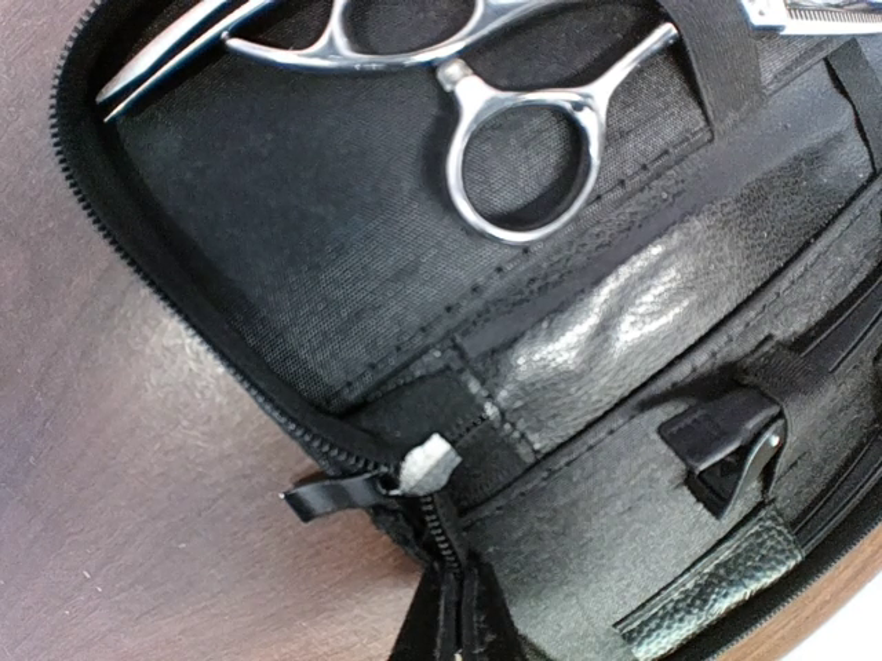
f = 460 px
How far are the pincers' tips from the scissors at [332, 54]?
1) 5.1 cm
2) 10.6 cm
2
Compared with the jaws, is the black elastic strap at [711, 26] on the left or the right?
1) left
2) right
2
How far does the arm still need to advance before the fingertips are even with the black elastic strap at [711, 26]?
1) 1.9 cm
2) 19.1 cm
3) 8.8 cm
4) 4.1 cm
1
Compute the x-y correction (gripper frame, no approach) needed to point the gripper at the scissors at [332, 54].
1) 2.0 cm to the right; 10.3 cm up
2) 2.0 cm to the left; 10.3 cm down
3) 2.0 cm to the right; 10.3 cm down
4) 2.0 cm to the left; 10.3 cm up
4
